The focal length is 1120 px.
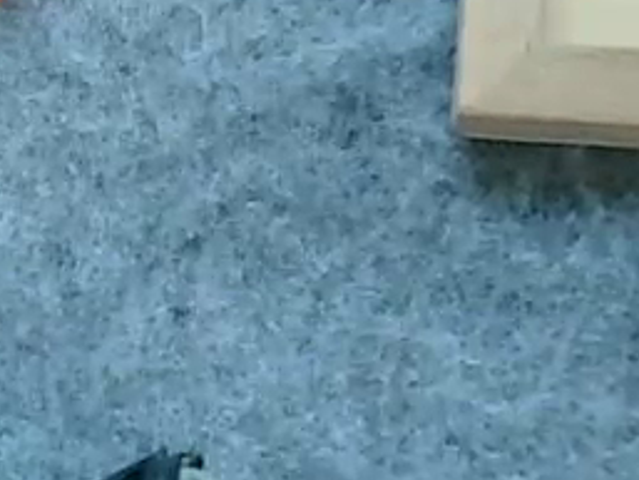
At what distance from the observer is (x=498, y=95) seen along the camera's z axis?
5.24 inches

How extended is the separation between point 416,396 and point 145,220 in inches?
1.56

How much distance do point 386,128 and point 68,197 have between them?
0.132ft

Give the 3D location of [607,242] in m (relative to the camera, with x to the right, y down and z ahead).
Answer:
(0.034, 0.000, 0.138)

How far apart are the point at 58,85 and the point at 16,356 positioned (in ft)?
0.114

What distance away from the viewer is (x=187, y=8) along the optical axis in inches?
5.64

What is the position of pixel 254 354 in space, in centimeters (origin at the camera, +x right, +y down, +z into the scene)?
(-0.8, 1.4, 13.5)

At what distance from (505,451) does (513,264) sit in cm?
2.2

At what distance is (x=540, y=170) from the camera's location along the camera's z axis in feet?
0.458

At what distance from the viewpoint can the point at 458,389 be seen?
135 millimetres

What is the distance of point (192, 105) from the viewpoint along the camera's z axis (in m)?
0.141

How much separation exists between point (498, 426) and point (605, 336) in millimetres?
16

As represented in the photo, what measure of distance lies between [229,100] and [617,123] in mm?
46

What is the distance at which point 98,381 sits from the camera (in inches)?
5.30

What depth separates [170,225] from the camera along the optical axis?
138 millimetres

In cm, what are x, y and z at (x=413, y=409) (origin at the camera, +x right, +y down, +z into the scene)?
(1.1, 2.0, 13.4)

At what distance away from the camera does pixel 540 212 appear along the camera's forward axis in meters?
0.139

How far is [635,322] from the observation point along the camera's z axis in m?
0.136
